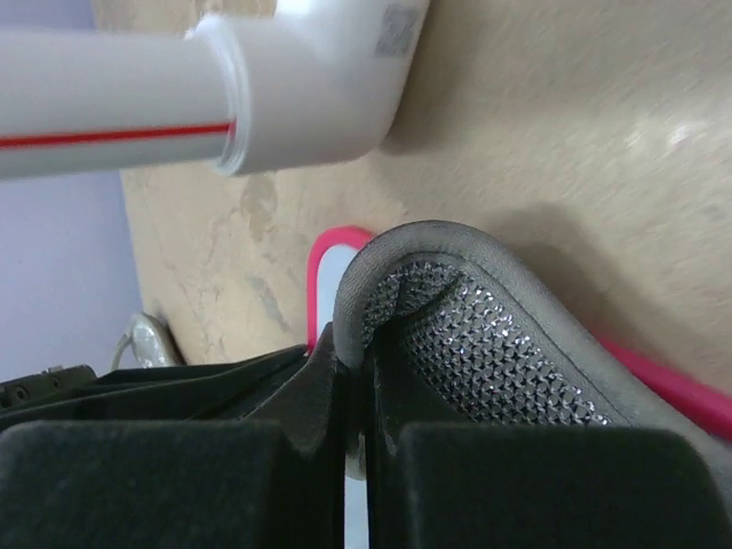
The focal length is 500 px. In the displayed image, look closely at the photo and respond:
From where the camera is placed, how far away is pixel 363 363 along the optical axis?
0.355 ft

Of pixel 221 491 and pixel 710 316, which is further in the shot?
pixel 710 316

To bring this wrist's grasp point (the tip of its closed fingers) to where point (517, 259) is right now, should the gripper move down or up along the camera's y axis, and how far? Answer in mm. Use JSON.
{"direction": "up", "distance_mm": 31}

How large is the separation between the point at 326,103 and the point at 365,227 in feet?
0.18

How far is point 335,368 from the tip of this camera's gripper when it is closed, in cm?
4.5

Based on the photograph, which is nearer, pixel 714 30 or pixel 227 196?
pixel 714 30

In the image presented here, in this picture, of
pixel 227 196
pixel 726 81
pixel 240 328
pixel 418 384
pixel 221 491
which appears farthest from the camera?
pixel 240 328

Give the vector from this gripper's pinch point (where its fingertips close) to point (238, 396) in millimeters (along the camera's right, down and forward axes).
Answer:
(-39, 11, 12)

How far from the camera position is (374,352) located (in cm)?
11.4

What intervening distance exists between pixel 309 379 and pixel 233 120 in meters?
0.05

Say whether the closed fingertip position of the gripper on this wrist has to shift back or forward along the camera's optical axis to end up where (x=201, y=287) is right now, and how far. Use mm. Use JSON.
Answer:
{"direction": "forward", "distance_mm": 163}

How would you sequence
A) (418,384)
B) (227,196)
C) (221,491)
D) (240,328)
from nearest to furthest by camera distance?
(221,491) → (418,384) → (227,196) → (240,328)

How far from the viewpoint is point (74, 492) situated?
0.03 metres

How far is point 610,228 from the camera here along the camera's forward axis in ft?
0.31

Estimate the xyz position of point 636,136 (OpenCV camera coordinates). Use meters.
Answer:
(0.047, -0.024, 0.087)

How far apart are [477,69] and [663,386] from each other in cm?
7.5

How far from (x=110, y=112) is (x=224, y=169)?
0.03 meters

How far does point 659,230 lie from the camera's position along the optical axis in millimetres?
87

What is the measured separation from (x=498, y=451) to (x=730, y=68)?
76mm

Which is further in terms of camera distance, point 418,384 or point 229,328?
point 229,328

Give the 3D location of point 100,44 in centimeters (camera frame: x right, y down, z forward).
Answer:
(-4.7, -4.1, 8.8)

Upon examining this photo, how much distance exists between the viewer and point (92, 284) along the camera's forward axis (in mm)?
478

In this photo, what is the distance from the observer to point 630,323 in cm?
9.4

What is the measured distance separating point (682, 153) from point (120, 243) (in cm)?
49.3

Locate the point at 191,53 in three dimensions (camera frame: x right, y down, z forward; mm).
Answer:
(-33, -42, 95)

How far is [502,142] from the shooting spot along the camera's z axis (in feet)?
0.36

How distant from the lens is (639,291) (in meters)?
0.09
